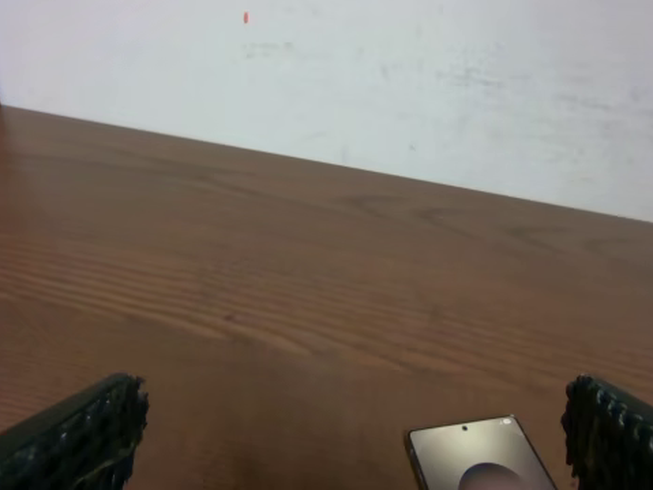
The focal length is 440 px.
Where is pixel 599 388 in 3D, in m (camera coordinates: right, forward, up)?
(0.054, 0.084, -0.028)

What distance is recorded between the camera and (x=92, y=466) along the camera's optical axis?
0.276 feet

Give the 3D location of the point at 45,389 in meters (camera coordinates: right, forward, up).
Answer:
(-0.170, 0.280, -0.088)

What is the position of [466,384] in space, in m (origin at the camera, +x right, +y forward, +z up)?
(0.102, 0.313, -0.101)

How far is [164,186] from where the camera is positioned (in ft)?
1.699

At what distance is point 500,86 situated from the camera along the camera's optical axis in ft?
1.759

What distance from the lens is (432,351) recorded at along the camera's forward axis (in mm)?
338

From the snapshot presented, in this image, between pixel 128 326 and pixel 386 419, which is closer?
pixel 386 419

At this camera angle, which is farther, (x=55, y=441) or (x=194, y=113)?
(x=194, y=113)

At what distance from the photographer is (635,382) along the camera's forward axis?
1.077 feet

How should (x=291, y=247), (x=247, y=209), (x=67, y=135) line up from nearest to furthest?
(x=291, y=247), (x=247, y=209), (x=67, y=135)

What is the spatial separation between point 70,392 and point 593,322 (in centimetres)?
41.5

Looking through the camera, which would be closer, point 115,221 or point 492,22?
point 115,221

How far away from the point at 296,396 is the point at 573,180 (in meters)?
0.495

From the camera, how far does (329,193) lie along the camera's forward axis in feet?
1.799

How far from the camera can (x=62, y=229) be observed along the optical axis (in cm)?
42.4

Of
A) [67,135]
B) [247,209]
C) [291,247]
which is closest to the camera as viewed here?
[291,247]

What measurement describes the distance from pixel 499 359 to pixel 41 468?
32.7cm

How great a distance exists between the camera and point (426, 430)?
268 mm

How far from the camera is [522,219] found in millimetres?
550

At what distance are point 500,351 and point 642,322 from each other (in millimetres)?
167

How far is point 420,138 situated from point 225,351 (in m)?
0.396

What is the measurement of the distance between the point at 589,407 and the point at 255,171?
528 millimetres
